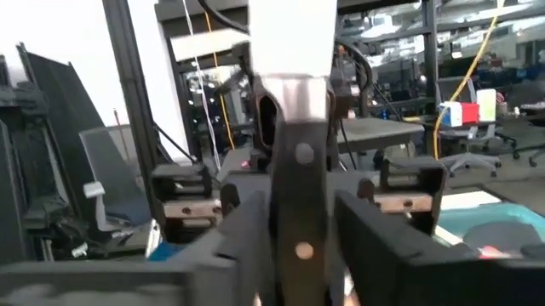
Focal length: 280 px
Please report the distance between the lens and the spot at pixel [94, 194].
172 cm.
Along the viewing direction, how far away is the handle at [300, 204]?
10 cm.
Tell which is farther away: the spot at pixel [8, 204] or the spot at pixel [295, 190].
The spot at pixel [8, 204].
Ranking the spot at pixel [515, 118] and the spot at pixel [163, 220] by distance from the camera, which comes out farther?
The spot at pixel [515, 118].
